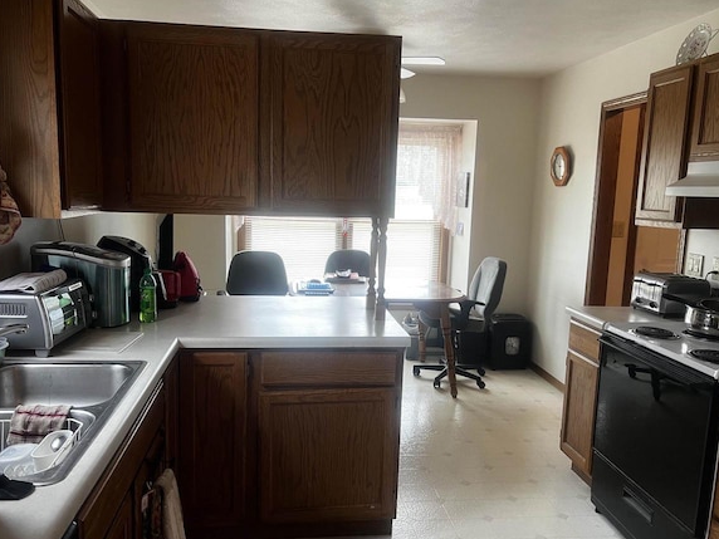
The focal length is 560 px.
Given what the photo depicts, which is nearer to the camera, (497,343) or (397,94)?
(397,94)

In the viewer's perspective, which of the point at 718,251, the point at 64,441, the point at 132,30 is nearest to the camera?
the point at 64,441

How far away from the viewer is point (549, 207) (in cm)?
466

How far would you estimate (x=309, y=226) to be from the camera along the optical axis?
553 cm

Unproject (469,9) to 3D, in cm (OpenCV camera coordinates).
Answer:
(58, -138, 301)

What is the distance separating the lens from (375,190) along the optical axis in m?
2.43

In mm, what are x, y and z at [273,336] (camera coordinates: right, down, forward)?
(-336, 260, 2170)

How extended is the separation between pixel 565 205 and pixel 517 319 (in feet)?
3.43

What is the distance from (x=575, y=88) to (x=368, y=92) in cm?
256

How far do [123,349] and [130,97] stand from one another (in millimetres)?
1054

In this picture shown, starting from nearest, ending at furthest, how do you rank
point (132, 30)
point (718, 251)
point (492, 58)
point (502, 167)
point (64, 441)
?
point (64, 441) < point (132, 30) < point (718, 251) < point (492, 58) < point (502, 167)

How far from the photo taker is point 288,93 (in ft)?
7.68

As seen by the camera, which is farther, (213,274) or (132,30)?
(213,274)

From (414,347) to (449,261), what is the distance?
1096 mm

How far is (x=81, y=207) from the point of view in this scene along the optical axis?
2048 mm

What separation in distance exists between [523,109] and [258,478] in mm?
3896

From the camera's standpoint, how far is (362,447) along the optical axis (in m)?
2.28

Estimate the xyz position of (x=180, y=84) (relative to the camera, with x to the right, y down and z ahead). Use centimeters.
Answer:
(-74, -76, 230)

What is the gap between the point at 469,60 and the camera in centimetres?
424

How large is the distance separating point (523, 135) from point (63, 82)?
3915 millimetres

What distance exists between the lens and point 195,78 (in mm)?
2297

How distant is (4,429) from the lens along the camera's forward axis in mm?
1540

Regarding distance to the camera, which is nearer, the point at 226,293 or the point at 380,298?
the point at 380,298
